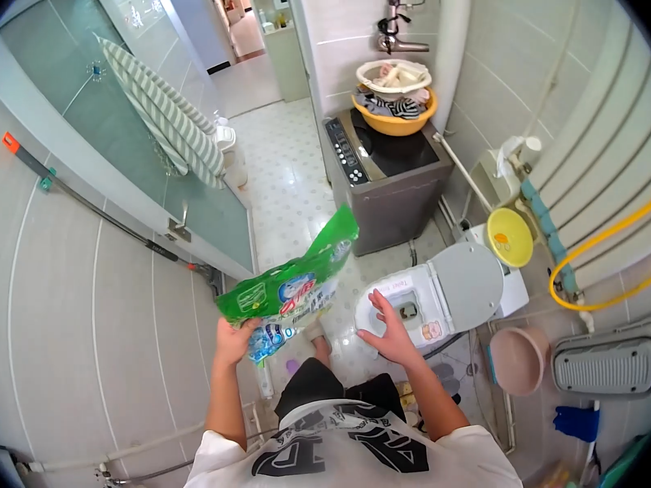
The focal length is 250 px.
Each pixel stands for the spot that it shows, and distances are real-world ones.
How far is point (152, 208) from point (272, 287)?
0.620 m

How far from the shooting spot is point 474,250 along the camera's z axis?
85.8 centimetres

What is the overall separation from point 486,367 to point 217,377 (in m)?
1.641

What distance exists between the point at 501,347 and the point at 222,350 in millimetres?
1211

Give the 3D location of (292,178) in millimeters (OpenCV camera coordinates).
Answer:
(-261, -533, 1977)

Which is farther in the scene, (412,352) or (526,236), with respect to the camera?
(526,236)

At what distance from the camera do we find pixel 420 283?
3.795 ft

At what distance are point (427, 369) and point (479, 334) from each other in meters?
1.302

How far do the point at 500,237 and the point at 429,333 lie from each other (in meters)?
0.549

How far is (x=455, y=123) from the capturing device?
41.76 inches

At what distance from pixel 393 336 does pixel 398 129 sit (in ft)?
2.464

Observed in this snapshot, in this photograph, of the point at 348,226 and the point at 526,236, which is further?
the point at 526,236

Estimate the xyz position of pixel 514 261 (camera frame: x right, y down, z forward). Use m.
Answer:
(0.766, 0.073, 0.803)

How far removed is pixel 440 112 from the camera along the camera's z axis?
921 millimetres

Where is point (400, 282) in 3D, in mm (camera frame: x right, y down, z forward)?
(360, 188, 1165)

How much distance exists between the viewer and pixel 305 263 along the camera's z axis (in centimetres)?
35.6

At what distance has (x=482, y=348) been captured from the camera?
133.3 centimetres

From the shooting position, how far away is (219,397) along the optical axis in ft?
1.256

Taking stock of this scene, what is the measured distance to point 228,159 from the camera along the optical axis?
1.747 meters

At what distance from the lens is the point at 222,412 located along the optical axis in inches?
14.65
